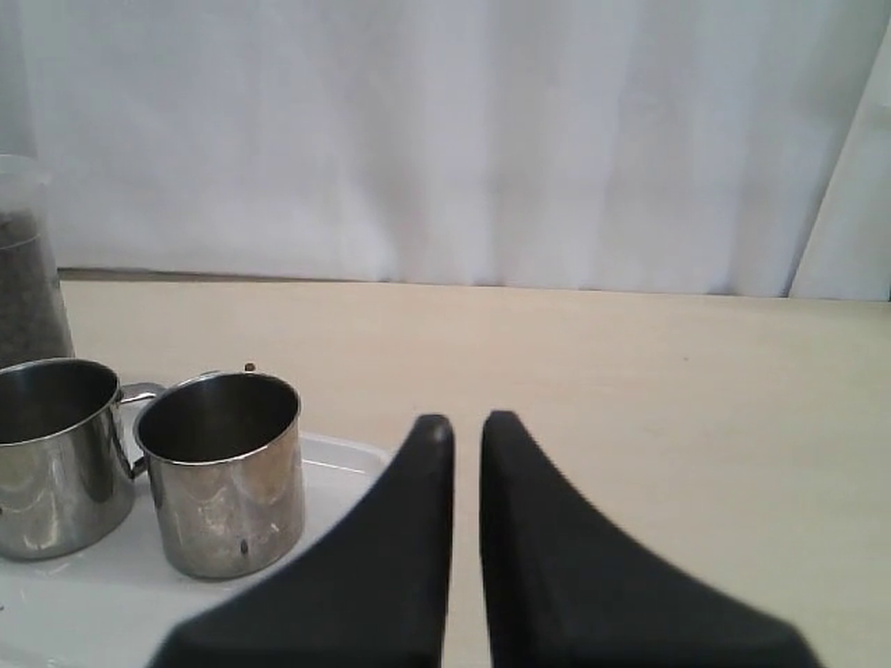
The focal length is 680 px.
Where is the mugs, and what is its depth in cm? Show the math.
Position in the image: (54, 451)
Edges: (80, 361), (80, 549)
Size in pixels = 549 - 361 = 188 px
Real size ~ 10.5 cm
Distance = focal length * real size / size in pixels = 680 * 10.5 / 188 = 38.0 cm
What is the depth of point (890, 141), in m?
0.640
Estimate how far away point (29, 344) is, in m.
0.472
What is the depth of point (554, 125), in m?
0.646
